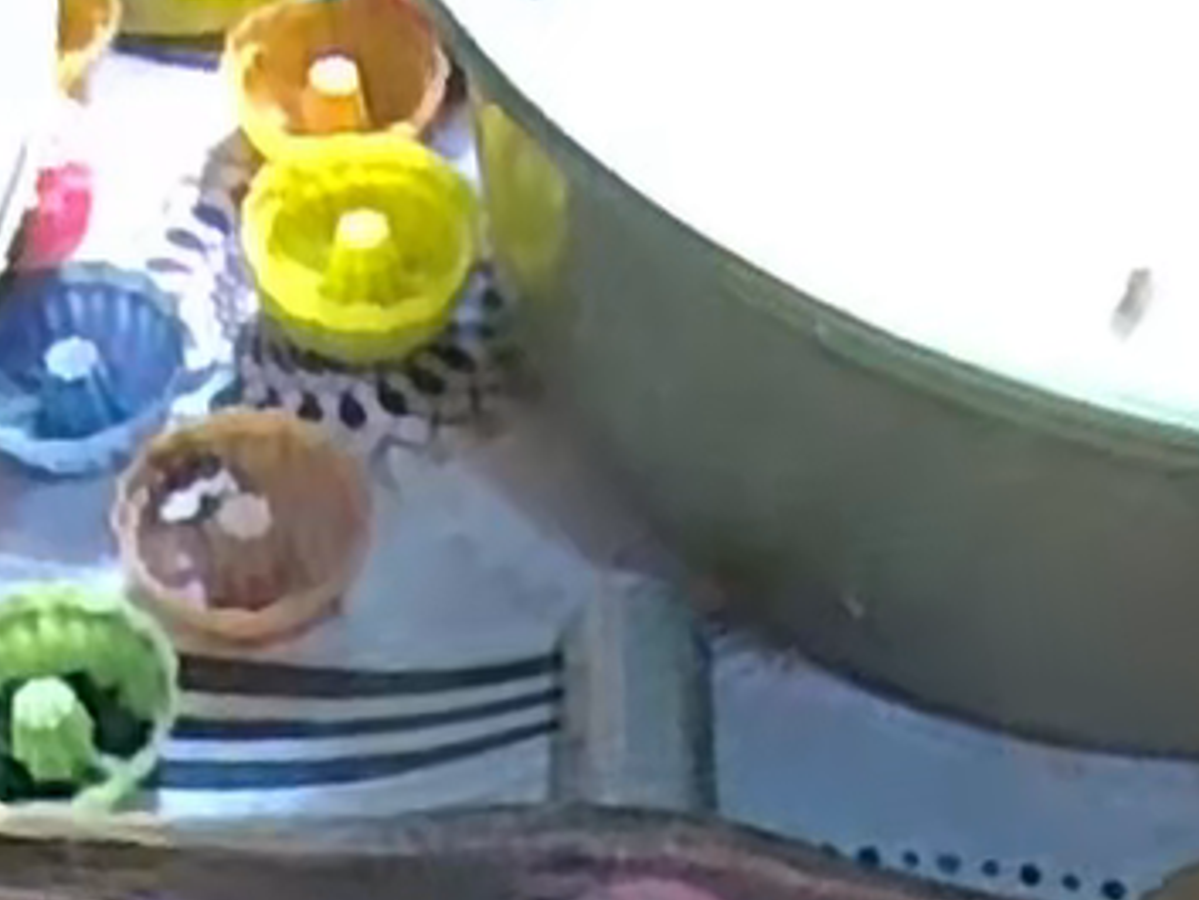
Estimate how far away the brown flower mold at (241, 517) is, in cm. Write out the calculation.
Edges: (113, 532), (370, 532)
Real size ≈ 6.4 cm
Size in the image = 370 - 113 = 257 px
Focal length ≈ 2500 px
Depth = focal length · real size / size in the image = 2500 · 6.4 / 257 = 62.3 cm
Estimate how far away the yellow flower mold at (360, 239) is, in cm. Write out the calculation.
Edges: (240, 253), (480, 253)
Real size ≈ 6.5 cm
Size in the image = 480 - 240 = 240 px
Depth = focal length · real size / size in the image = 2500 · 6.5 / 240 = 67.7 cm
